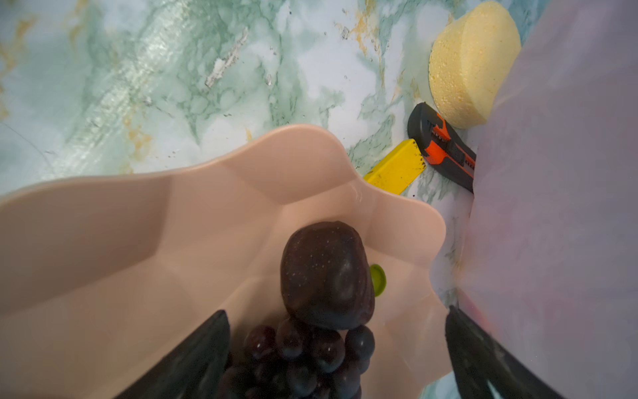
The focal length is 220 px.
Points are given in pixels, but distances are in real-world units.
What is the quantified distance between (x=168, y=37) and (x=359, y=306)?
17.6 cm

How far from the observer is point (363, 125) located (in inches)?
7.53

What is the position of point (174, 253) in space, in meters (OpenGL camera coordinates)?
(-0.086, -0.030, -0.118)

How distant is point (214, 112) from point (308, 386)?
0.158 meters

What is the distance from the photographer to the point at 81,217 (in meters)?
0.076

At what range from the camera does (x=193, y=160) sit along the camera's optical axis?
0.454 feet

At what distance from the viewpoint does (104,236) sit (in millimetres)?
85

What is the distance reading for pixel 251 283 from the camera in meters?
0.153

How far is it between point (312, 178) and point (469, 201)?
0.728 feet

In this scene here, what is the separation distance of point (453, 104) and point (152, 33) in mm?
234

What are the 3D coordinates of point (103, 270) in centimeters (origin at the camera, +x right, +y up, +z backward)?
(-9.9, -3.0, -9.4)

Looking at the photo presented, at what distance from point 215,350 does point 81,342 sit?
7.2 cm

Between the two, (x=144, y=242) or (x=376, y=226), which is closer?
(x=144, y=242)

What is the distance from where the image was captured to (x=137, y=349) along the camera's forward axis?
12.0cm

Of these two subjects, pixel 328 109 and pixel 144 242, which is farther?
pixel 328 109

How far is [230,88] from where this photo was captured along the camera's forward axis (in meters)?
0.145

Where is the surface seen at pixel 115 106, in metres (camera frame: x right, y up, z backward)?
(-0.120, 0.044, -0.121)

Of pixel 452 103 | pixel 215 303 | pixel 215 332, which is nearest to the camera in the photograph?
pixel 215 332

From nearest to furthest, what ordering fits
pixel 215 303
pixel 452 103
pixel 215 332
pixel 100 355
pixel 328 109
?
1. pixel 215 332
2. pixel 100 355
3. pixel 215 303
4. pixel 328 109
5. pixel 452 103

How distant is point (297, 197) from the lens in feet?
0.438

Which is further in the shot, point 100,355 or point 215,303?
point 215,303

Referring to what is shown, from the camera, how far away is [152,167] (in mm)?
130
